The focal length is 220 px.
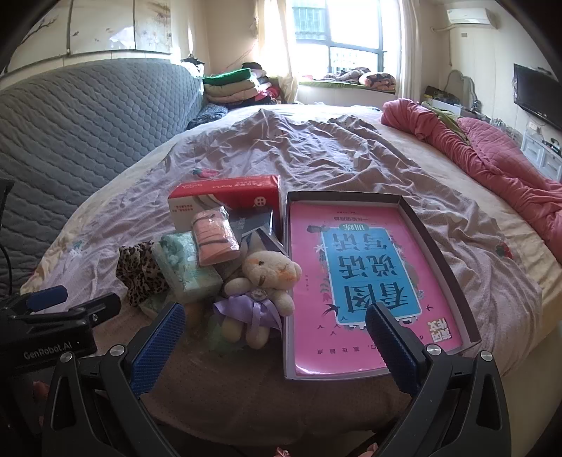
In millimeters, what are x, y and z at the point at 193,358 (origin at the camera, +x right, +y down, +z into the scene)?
(-91, 127, 198)

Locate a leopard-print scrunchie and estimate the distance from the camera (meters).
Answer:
(139, 269), 0.229 meters

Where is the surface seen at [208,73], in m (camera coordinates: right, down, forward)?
(-0.867, -2.129, 2.050)

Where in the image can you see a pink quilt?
(492, 158)

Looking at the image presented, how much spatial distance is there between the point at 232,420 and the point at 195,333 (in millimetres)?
106

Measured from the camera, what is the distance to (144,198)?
18.25 inches

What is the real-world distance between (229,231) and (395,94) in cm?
336.8

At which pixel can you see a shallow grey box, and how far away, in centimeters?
(433,252), 26.4 centimeters

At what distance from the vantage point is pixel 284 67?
1.978m

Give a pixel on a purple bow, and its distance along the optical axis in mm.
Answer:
[256,313], 176 mm

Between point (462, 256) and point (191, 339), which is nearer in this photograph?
point (191, 339)

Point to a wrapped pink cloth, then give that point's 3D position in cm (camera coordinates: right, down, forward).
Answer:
(214, 236), at (-6.8, -0.5, 23.2)

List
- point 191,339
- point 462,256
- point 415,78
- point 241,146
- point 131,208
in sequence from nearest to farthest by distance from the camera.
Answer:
point 191,339 < point 462,256 < point 131,208 < point 241,146 < point 415,78

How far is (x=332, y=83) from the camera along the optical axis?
2313 millimetres

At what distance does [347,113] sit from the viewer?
1246 mm

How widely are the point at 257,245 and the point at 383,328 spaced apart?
17.1cm

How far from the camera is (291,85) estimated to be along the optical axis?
2100 mm

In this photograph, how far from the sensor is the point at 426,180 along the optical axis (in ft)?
1.464

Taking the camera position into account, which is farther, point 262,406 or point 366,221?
point 366,221

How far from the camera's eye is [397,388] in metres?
0.164

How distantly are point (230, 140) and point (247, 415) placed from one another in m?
0.736

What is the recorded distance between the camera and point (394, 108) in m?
0.900
